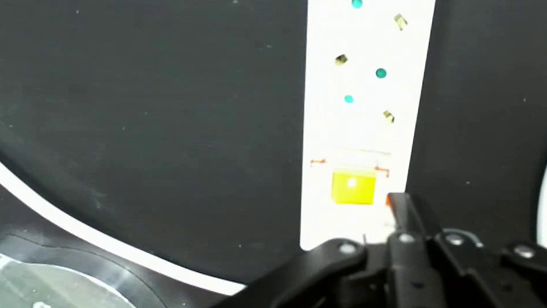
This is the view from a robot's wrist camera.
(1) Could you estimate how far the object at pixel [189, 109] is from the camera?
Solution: 242 mm.
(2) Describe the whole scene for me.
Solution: A white strip with a yellow square, a few small teal dots and some small gold-brown pieces lies on a dark surface. Black gripper parts with visible screws reach in from the lower right. A curved white line crosses the lower left, with a clear, rounded object in the corner below it.
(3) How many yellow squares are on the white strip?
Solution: There is one yellow square on the white strip.
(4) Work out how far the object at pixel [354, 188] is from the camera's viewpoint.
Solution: About 204 mm.
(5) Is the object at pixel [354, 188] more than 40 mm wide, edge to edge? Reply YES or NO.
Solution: NO
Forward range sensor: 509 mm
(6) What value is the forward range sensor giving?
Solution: The forward range sensor reads 509 mm.
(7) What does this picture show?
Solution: It shows a black gripper near a white strip marked with a yellow square and small coloured spots on a dark surface.
